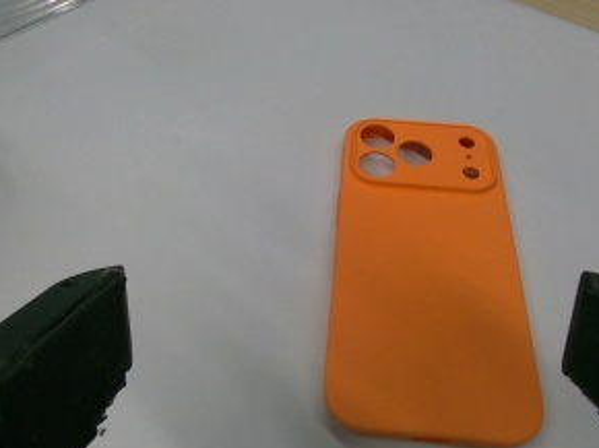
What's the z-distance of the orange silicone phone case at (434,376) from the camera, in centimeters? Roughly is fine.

approximately 16 cm

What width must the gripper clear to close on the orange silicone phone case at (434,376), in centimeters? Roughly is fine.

approximately 7 cm

